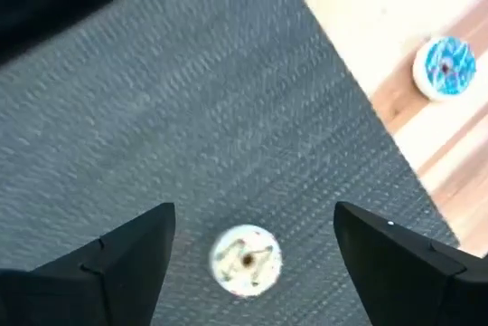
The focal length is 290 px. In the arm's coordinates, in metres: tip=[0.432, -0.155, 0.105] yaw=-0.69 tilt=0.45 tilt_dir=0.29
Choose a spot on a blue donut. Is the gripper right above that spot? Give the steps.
Blue donut: pixel (450, 60)
Going straight down, the gripper lands at: (207, 195)
Error right in the picture ≈ 0.187 m
Error up in the picture ≈ 0.104 m
Picture right, in the arm's axes = (cos(yaw), sin(yaw)) = (cos(-0.69), sin(-0.69)) = (0.771, -0.637)
Picture up, in the arm's axes = (-sin(yaw), cos(yaw)) = (0.637, 0.771)
Move = error right × picture right + error up × picture up = 0.187 × (0.771, -0.637) + 0.104 × (0.637, 0.771) = (0.210, -0.039) m
Target = tip + move = (0.432, -0.155) + (0.210, -0.039) = (0.642, -0.194) m
Length of the move = √(0.210² + (-0.039)²) = 0.214 m
Lined up (within 0.02 m)? 0.214 ≥ 0.02, so no
